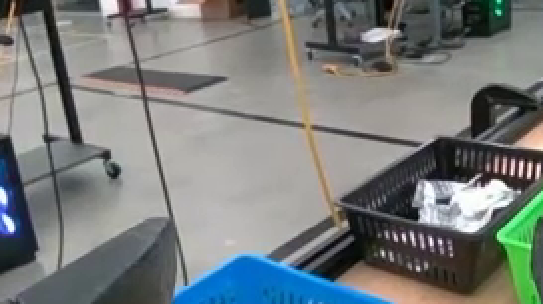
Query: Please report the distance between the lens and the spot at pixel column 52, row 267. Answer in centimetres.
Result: about 208.7 cm
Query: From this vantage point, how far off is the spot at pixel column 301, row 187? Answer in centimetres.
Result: about 239.4 cm
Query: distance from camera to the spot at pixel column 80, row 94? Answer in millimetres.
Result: about 3977 mm
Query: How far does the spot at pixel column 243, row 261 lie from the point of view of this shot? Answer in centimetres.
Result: about 37.2 cm
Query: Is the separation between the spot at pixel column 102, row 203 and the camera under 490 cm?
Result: yep
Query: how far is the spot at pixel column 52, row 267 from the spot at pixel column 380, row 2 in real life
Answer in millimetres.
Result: about 2718 mm
